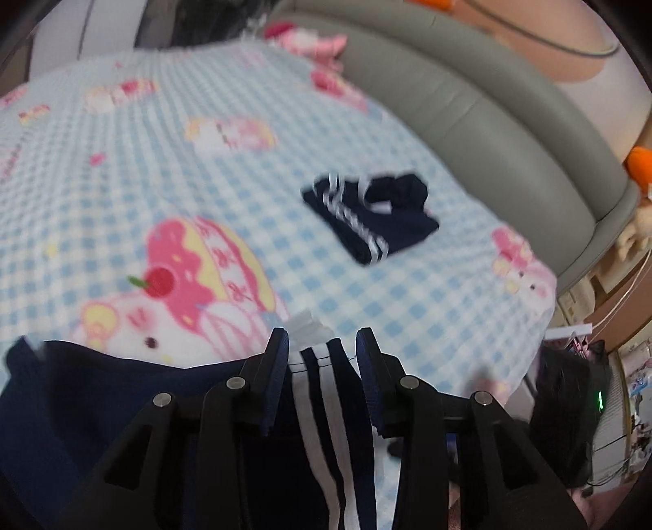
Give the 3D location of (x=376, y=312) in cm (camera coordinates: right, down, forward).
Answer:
(5.7, 4.2, 24.1)

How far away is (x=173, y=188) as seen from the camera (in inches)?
9.64

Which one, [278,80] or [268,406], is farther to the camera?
[278,80]

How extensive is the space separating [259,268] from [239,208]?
86mm

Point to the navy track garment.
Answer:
[102, 407]

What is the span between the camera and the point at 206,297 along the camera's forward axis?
197 mm

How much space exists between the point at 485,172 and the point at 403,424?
25.11 inches

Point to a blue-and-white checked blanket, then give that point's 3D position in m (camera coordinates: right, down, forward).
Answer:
(407, 305), at (0.089, 0.036, 0.239)

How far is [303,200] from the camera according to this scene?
1.003 feet

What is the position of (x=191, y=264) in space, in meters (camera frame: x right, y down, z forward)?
(-0.115, -0.005, 0.205)

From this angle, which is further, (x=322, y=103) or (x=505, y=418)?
(x=322, y=103)

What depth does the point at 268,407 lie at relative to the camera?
74 millimetres

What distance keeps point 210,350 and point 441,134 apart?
2.161 feet

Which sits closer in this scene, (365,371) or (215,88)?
(365,371)

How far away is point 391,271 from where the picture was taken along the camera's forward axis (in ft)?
0.854

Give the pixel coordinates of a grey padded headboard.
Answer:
[489,106]

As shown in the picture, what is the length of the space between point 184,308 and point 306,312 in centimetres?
11.1

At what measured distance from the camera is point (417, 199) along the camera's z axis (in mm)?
364

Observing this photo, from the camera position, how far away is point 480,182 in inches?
19.63

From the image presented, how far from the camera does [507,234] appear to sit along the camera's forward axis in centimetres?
38.7
